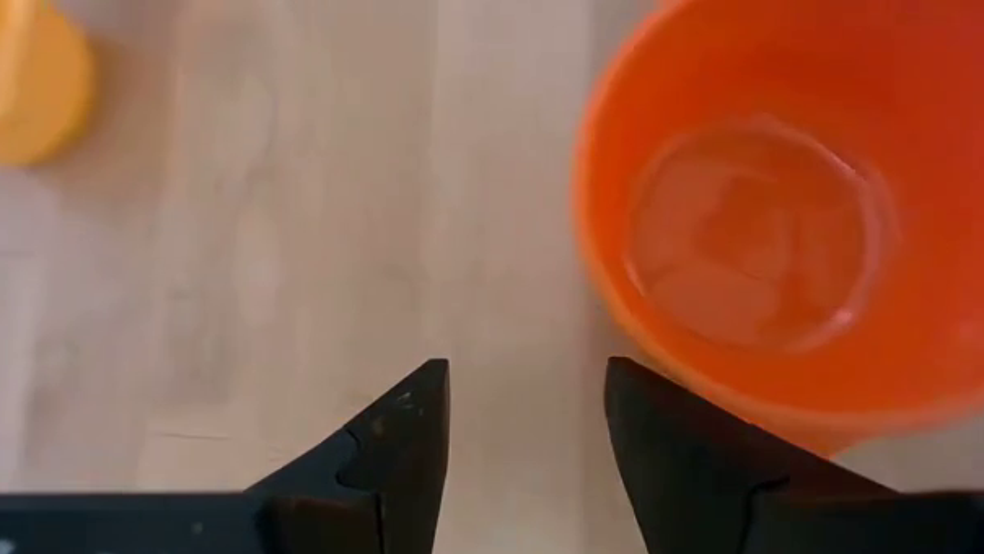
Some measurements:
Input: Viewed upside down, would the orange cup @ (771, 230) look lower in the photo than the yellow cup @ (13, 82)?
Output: No.
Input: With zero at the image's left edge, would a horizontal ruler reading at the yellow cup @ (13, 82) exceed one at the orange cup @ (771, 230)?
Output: No.
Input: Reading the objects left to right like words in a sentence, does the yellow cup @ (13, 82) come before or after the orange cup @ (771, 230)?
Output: Before.
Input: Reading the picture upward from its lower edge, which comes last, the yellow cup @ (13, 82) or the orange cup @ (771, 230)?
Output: The yellow cup.
